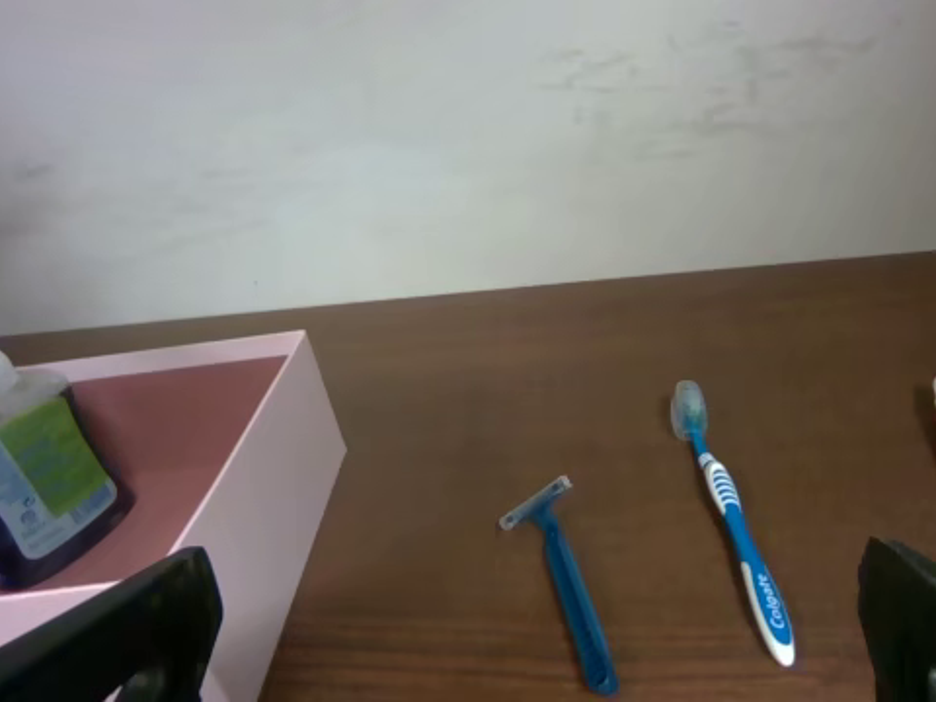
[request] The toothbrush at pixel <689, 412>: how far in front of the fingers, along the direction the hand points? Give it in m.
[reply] 0.263 m
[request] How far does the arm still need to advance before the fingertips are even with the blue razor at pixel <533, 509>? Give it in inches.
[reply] 8.1 in
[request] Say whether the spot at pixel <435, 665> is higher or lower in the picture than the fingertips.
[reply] lower
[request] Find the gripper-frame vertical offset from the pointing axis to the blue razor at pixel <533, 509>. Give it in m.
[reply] 0.153 m down
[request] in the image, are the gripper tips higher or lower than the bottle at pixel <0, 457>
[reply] lower
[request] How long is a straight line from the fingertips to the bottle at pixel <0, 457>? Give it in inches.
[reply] 14.1 in
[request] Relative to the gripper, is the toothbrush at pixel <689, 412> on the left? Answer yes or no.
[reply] no
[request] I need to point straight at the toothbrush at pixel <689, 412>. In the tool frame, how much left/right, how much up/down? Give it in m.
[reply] 0.101 m to the right, 0.124 m down
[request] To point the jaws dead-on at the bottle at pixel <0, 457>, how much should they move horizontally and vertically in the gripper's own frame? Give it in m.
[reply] 0.273 m to the left, 0.116 m down
